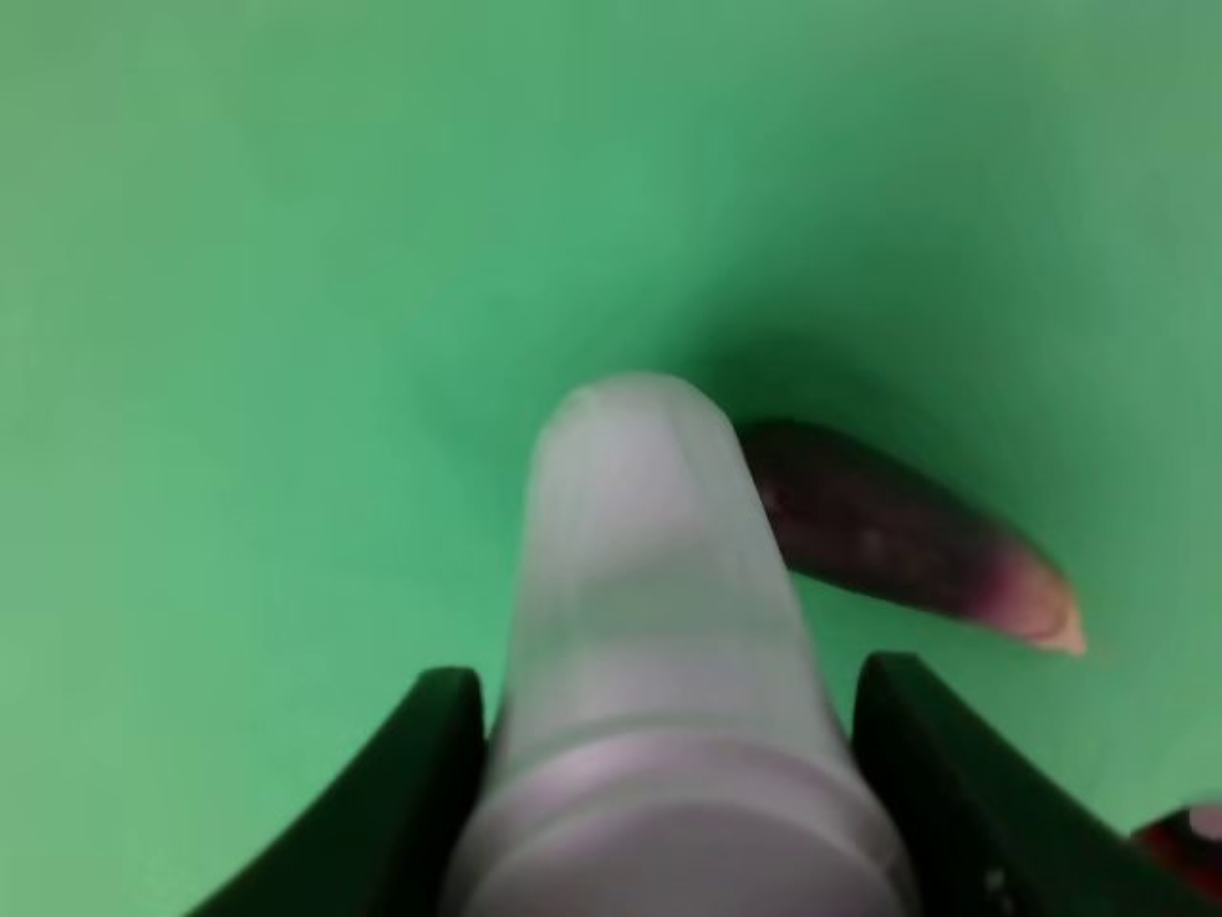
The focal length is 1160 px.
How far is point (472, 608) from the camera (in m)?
0.35
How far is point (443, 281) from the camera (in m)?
0.33
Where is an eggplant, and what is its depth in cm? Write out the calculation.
Position in the image: (888, 545)
Edge pixels: (888, 598), (932, 480)
Size in the image = √((932 − 888)² + (598 − 480)²) = 126 px
Physical size ≈ 4.0 cm
Depth = focal length × physical size / size in the image = 1160 × 4.0 / 126 = 36.8 cm
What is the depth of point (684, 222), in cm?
34.3
